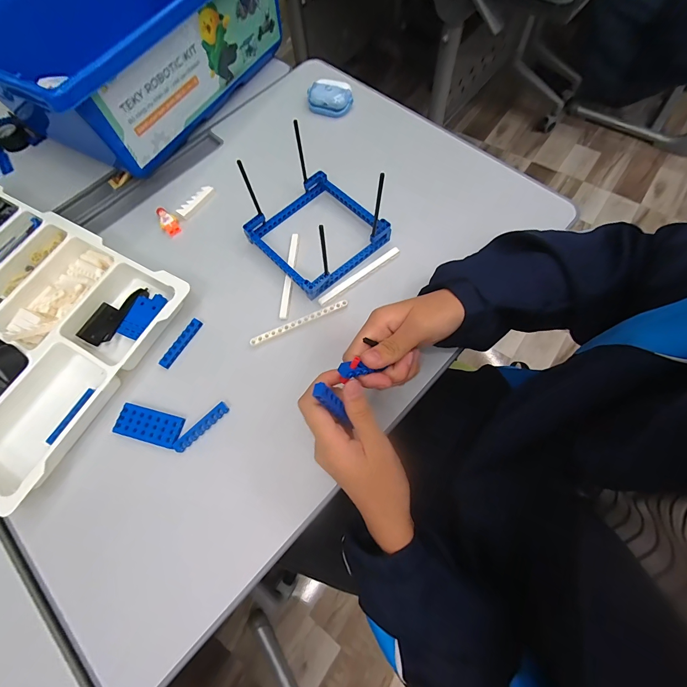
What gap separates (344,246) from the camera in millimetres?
401

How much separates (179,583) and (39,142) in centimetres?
68.6

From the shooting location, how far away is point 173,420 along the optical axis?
33.8cm

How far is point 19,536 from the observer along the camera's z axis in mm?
306

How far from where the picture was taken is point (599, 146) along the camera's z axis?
1270mm

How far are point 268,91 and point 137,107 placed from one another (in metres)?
0.203

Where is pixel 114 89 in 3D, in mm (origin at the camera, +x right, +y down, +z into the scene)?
(-261, -289, 371)

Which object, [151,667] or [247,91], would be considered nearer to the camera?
[151,667]

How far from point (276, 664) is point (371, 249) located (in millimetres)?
924

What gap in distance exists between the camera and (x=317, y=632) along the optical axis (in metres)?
0.767

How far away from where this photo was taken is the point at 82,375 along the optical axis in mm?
368

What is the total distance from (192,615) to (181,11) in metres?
0.669

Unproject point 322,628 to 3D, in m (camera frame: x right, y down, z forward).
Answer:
(-0.050, 0.674, 0.771)

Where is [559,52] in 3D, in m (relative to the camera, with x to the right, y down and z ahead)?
(0.824, -1.111, 1.244)

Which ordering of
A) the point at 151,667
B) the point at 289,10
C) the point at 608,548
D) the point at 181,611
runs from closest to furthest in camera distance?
the point at 608,548 < the point at 151,667 < the point at 181,611 < the point at 289,10

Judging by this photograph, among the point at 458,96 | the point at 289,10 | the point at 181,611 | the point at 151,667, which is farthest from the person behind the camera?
the point at 458,96

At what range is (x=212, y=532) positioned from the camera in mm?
358

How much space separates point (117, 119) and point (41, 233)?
174mm

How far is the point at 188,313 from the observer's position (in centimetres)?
39.1

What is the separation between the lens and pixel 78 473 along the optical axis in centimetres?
34.0

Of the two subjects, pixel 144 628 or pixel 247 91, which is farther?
pixel 247 91

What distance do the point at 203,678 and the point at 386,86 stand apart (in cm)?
222.3

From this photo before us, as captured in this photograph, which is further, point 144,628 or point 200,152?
point 200,152
